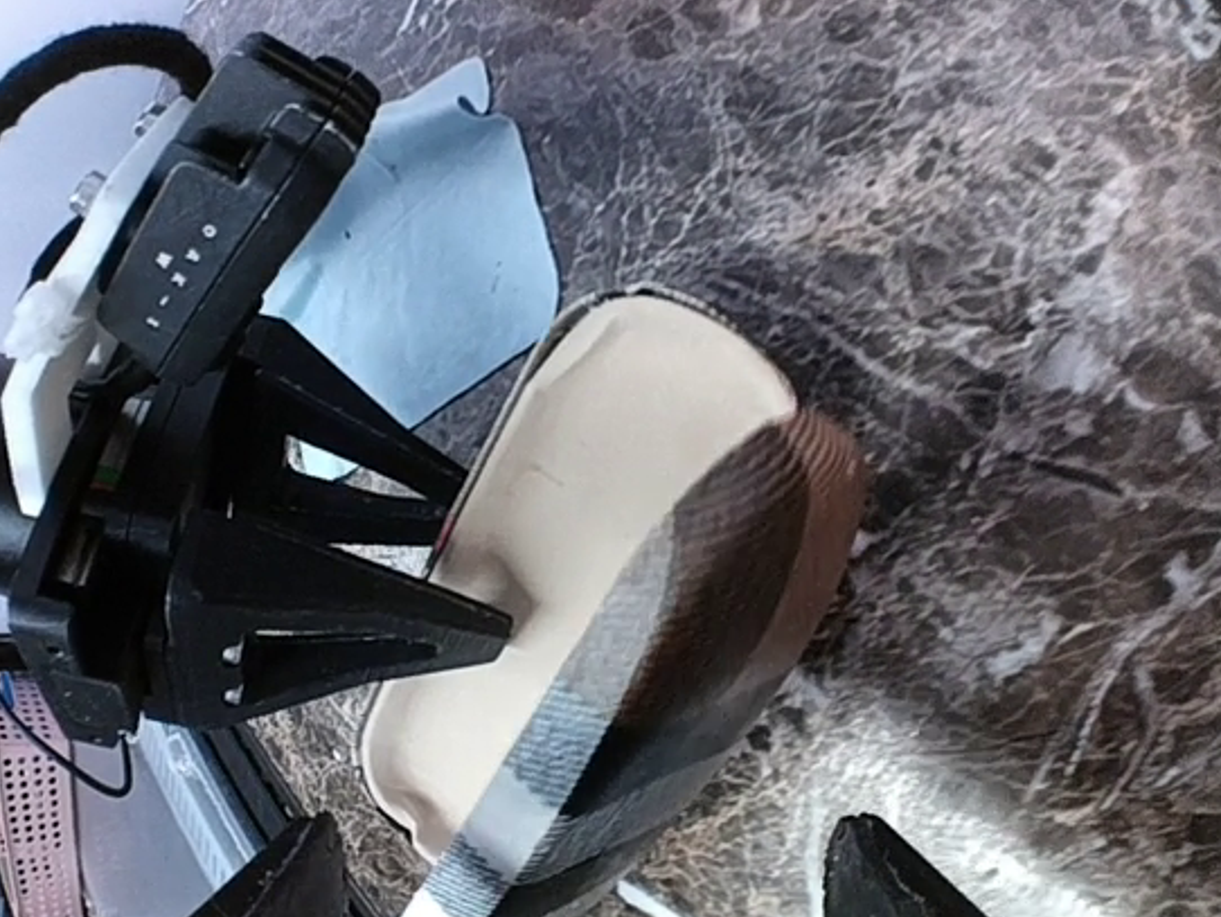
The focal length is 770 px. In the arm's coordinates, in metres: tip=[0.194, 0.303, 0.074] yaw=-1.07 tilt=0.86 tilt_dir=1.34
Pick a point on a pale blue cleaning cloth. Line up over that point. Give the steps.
Pale blue cleaning cloth: at (420, 282)
Where the gripper would land: (805, 751)
Offset right in the picture ≈ -0.126 m
Offset up in the picture ≈ 0.122 m
Picture right, in the arm's axes = (cos(yaw), sin(yaw)) = (cos(-1.07), sin(-1.07)) = (0.480, -0.877)
Picture up, in the arm's axes = (-sin(yaw), cos(yaw)) = (0.877, 0.480)
Move = offset right · picture right + offset up · picture up = -0.126 · (0.480, -0.877) + 0.122 · (0.877, 0.480) = (0.047, 0.169) m
New position = tip + move = (0.194, 0.303) + (0.047, 0.169) = (0.241, 0.472) m
Length of the move = √(0.047² + 0.169²) = 0.175 m
Lined up before moving (within 0.02 m)? 0.175 ≥ 0.02, so no
